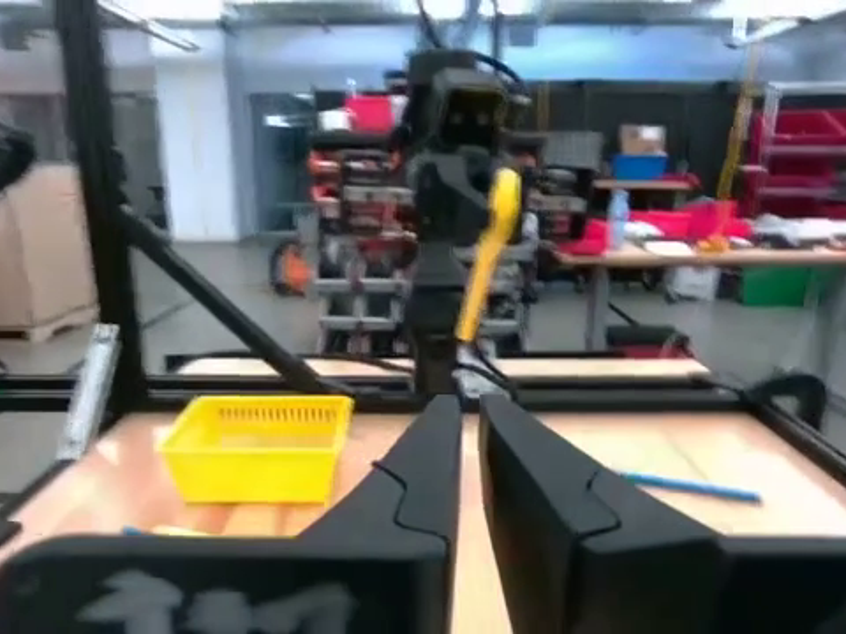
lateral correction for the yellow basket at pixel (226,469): Left.
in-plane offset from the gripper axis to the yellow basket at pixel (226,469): Left: 6 in and down: 9 in.
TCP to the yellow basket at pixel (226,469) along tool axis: 12 in.
